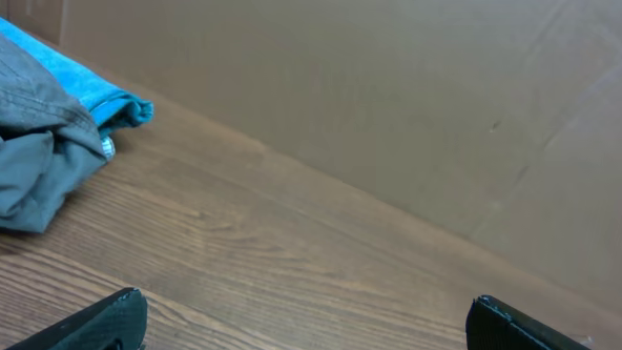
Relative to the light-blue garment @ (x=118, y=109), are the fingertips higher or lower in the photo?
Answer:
lower
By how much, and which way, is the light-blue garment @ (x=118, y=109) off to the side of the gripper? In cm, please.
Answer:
left: 19.9 cm
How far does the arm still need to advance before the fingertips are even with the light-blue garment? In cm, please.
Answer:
~27.8 cm
